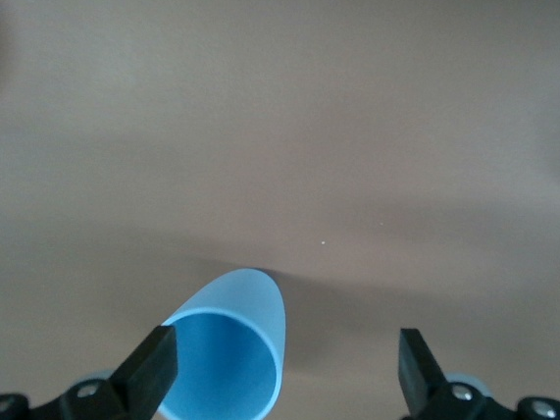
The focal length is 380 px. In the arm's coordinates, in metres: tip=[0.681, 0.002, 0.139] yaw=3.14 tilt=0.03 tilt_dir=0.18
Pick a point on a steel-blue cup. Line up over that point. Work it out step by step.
Steel-blue cup: pixel (228, 353)
Going straight down, the gripper lands at: (306, 251)
Offset right in the picture ~ -0.058 m
Offset up in the picture ~ -0.069 m
Picture right, in the arm's axes = (cos(yaw), sin(yaw)) = (cos(3.14), sin(3.14)) = (-1.000, 0.002)
Picture up, in the arm's axes = (-sin(yaw), cos(yaw)) = (-0.002, -1.000)
Move = offset right * picture right + offset up * picture up = -0.058 * (-1.000, 0.002) + (-0.069) * (-0.002, -1.000) = (0.058, 0.069) m
Target = tip + move = (0.681, 0.002) + (0.058, 0.069) = (0.739, 0.071) m
Distance to move = sqrt(0.058**2 + 0.069**2) = 0.090 m
Already lined up (within 0.02 m)? 0.090 >= 0.02, so no
